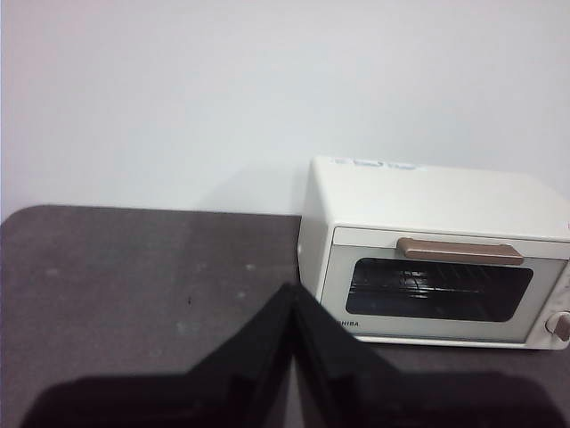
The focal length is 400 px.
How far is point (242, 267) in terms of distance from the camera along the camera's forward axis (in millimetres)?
678

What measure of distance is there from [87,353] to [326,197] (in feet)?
1.132

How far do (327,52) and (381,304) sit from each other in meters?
0.447

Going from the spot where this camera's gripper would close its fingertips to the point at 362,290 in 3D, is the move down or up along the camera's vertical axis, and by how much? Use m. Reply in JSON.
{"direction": "down", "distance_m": 0.063}

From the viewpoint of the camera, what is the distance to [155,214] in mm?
796

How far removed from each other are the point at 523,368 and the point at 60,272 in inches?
26.76

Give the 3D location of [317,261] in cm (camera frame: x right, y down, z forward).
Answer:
(3.2, 5.8, 49.9)

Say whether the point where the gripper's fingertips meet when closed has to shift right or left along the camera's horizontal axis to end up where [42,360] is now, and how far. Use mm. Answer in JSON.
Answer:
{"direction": "left", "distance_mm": 293}

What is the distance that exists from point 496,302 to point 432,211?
6.08 inches

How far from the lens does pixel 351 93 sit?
74.5cm

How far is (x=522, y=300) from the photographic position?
0.517 m

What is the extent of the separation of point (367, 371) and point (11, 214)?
2.937ft

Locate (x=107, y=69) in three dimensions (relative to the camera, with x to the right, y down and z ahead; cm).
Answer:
(-31.4, -24.7, 69.3)

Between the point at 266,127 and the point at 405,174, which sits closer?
the point at 405,174

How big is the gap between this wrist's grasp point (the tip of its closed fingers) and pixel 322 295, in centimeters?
37.7

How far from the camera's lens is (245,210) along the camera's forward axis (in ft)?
2.771

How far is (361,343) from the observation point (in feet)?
0.297

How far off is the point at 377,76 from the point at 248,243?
1.261ft

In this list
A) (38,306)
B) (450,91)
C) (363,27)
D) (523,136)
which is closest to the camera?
(38,306)

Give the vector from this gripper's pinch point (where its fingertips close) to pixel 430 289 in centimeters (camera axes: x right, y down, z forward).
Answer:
(17.2, 6.3, 38.2)

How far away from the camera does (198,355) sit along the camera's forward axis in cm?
51.0

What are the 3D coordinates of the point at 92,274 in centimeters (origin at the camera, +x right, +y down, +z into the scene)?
(-30.3, 9.0, 61.7)

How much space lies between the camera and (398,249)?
1.520 feet

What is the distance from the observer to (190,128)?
29.56 inches

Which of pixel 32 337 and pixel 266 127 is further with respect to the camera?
pixel 266 127

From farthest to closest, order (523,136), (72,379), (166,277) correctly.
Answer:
(523,136) → (166,277) → (72,379)

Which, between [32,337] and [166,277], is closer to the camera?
[32,337]
